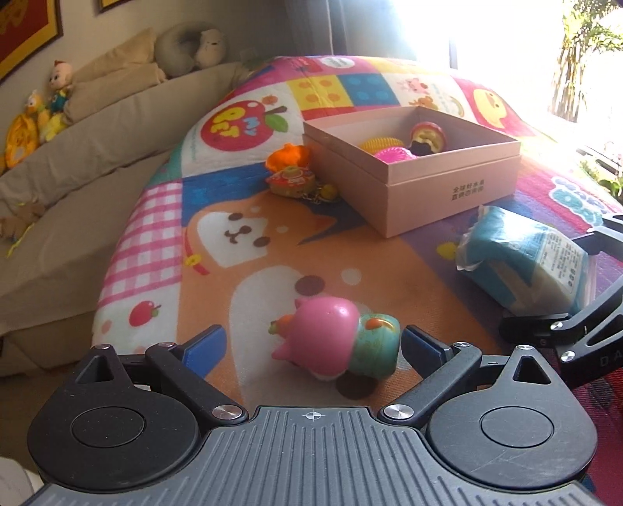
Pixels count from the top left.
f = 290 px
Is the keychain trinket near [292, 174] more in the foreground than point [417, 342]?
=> no
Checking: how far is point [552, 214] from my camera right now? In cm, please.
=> 24.8 cm
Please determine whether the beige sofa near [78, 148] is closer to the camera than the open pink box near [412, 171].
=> no
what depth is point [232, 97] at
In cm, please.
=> 47.4 cm
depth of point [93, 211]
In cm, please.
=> 67.0 cm
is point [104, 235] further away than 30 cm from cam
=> yes
